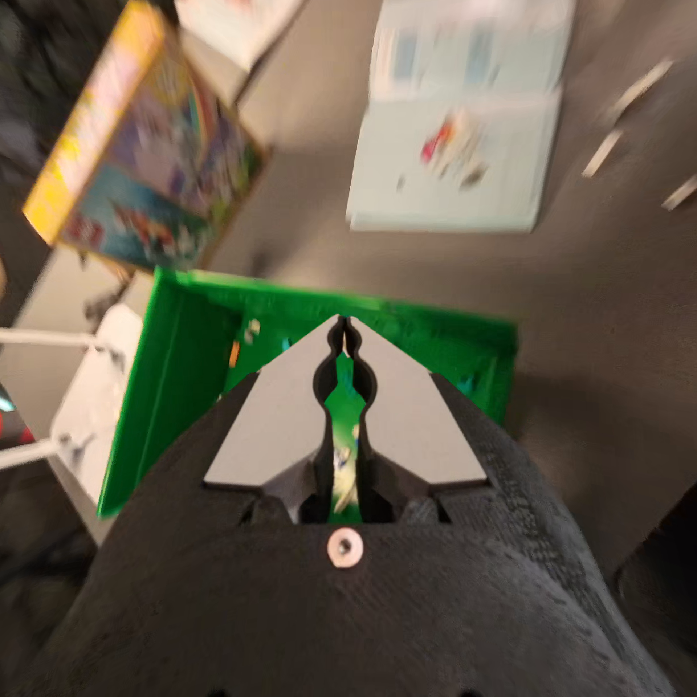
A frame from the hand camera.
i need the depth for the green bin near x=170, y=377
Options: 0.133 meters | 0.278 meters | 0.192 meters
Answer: 0.278 meters
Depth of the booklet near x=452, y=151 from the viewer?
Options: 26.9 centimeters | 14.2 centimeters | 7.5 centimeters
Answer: 26.9 centimeters
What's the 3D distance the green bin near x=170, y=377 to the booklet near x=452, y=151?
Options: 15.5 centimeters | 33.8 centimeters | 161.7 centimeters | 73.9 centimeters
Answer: 33.8 centimeters
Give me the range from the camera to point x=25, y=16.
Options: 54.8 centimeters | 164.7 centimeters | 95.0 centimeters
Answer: 164.7 centimeters
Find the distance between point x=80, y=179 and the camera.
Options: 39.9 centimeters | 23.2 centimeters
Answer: 23.2 centimeters
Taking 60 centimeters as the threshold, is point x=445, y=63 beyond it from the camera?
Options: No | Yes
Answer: No
